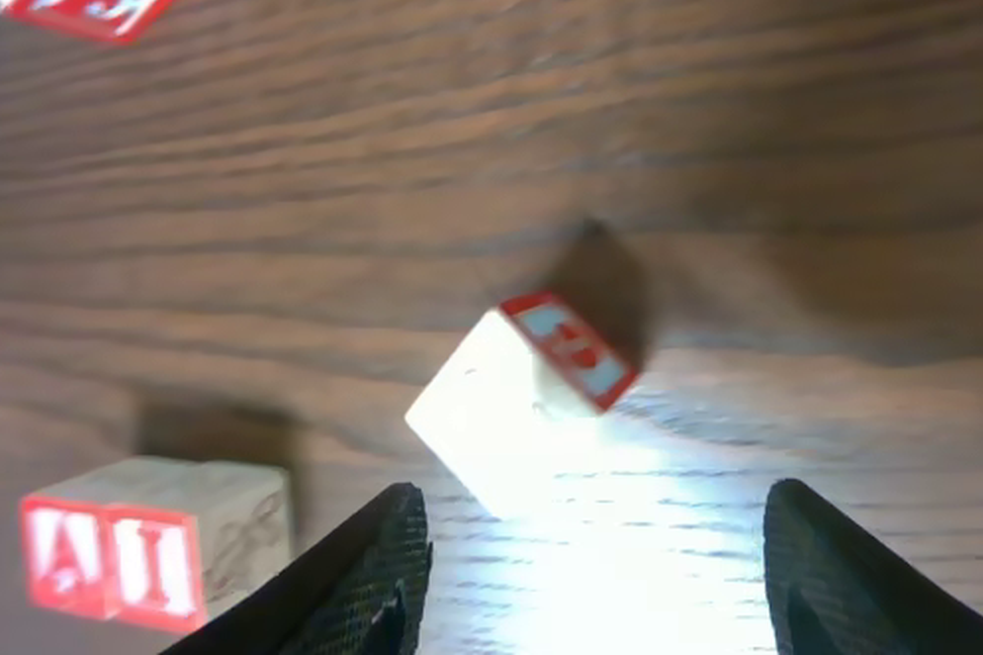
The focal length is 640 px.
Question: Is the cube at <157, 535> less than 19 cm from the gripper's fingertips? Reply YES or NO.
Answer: YES.

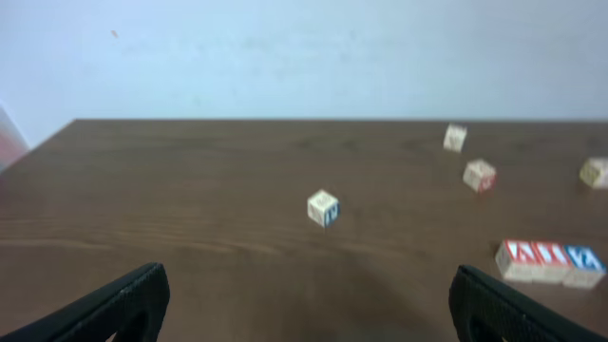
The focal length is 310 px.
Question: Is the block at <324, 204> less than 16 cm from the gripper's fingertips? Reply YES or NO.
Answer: NO.

